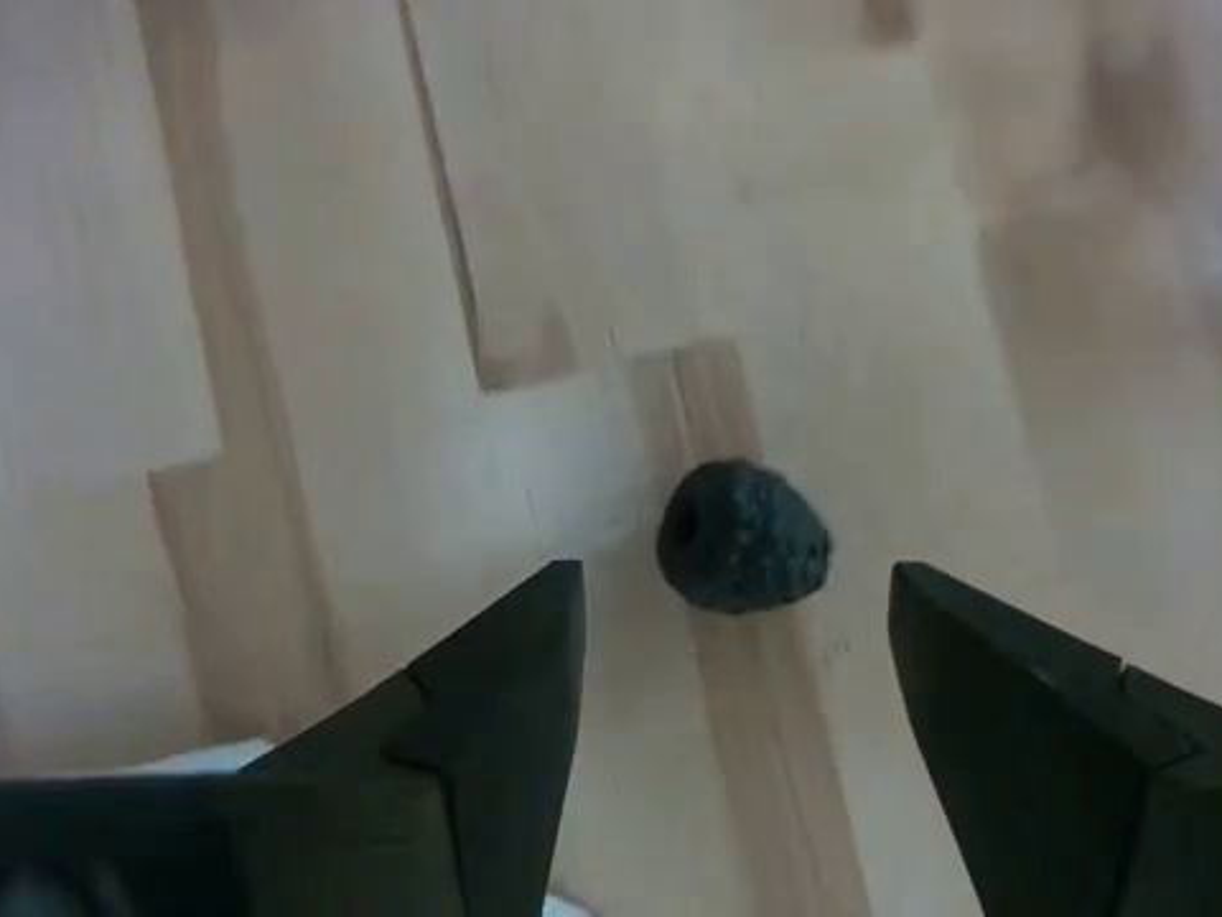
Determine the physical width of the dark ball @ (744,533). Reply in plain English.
The estimated width of the dark ball @ (744,533) is 0.027 metres.

